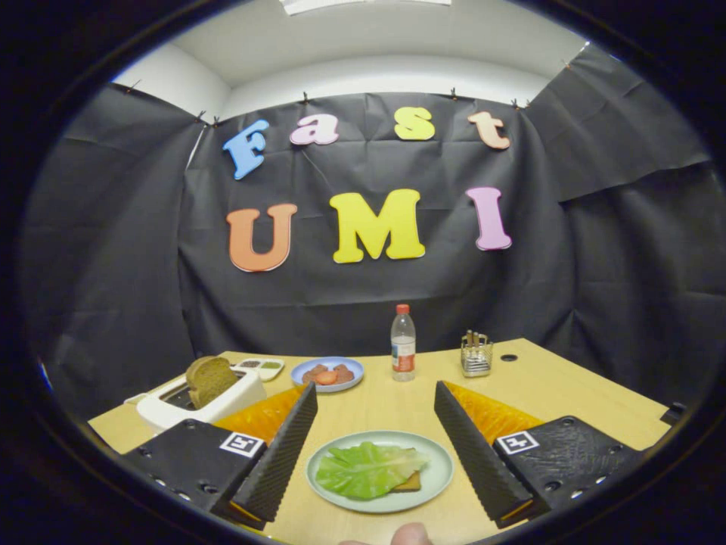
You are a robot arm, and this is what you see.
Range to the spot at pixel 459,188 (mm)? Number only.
918
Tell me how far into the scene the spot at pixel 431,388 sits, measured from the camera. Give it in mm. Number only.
517
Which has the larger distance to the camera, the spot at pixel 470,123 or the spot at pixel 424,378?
spot at pixel 470,123
